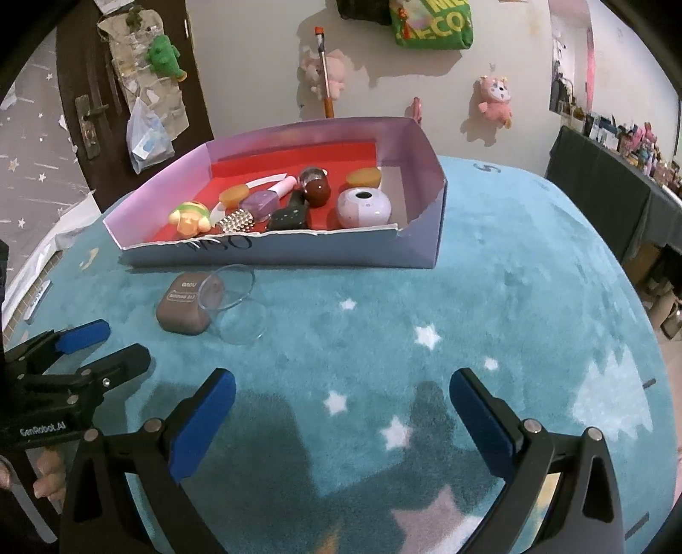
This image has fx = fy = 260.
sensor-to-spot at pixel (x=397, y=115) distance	38.2 in
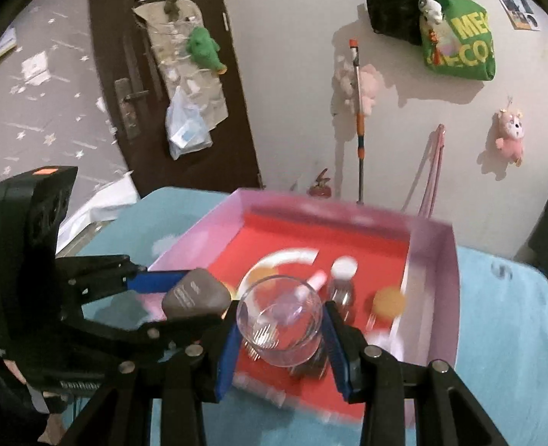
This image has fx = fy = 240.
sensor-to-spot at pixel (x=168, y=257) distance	10.6 in
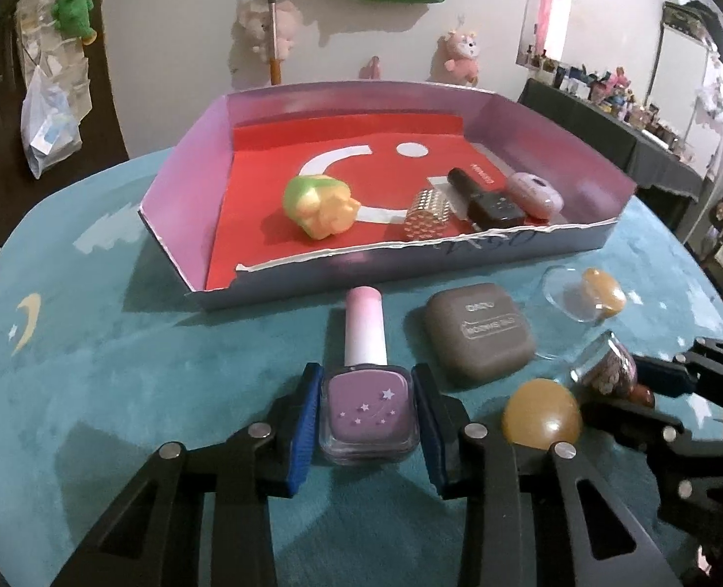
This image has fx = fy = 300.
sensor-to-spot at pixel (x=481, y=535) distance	1.7 in
